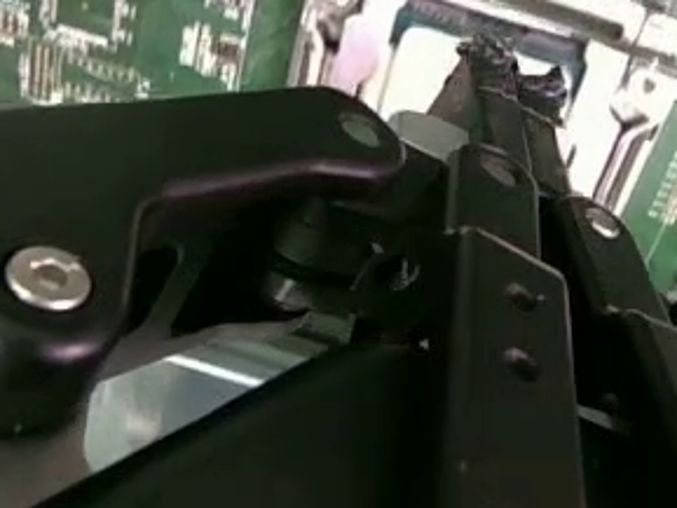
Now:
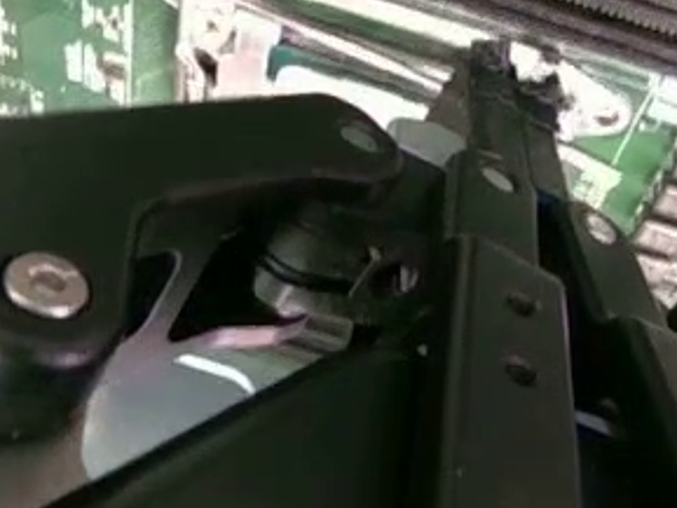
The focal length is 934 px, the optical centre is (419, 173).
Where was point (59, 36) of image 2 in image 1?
[179, 17]
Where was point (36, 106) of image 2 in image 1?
[140, 97]
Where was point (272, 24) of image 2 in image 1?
out of view
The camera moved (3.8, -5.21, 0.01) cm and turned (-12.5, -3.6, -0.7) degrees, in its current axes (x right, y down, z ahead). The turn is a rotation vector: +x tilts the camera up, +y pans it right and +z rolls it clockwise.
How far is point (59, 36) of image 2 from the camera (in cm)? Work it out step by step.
Same point in image 1: (179, 17)
Lens distortion: small
With the camera's turn undone = (179, 17) rotated by (12.5, 3.6, 0.7) degrees = (231, -203)
Disparity in y = -203 − 36 = -239 px
Pixels from centre = -203 − 173 = -376 px
Depth = (focal length × move down − pixels from centre × move ahead) ÷ disparity = (934 × (-5.21) − (-376) × 0.01) ÷ (-239) = (-4866.14 − (-3.76)) ÷ (-239) = -4862.38 ÷ (-239) = 20.3 cm
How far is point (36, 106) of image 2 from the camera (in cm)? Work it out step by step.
Same point in image 1: (140, 97)
Lens distortion: small
With the camera's turn undone = (140, 97) rotated by (12.5, 3.6, 0.7) degrees = (195, -115)
Disparity in y = -115 − 106 = -221 px
Pixels from centre = -115 − 173 = -288 px
Depth = (focal length × move down − pixels from centre × move ahead) ÷ disparity = (934 × (-5.21) − (-288) × 0.01) ÷ (-221) = (-4866.14 − (-2.88)) ÷ (-221) = -4863.26 ÷ (-221) = 22.0 cm
